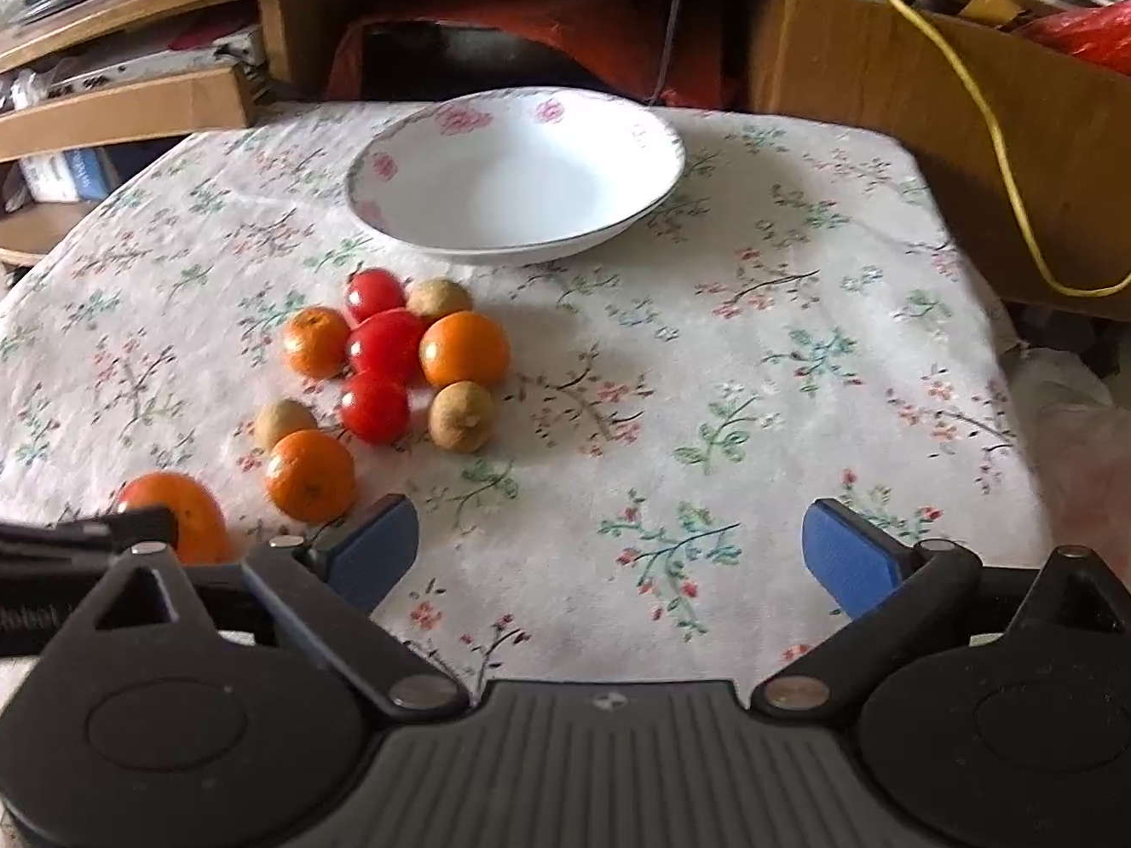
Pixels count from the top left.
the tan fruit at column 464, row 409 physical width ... 2.4 centimetres
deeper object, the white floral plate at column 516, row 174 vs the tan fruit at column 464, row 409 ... The white floral plate
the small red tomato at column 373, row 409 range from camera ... 22.4 centimetres
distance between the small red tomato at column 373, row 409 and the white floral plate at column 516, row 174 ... 19.2 centimetres
